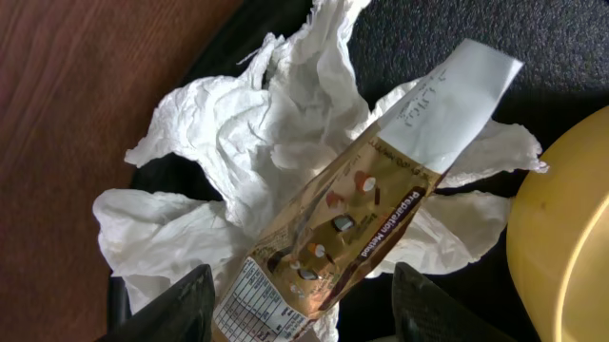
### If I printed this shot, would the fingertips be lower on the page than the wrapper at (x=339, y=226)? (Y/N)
Y

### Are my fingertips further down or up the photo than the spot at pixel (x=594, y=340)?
up

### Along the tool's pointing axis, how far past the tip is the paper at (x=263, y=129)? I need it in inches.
0.9 in

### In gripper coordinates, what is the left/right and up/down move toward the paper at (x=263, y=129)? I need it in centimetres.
1.3 cm to the left, 4.1 cm up

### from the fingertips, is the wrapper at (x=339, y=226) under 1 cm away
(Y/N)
N

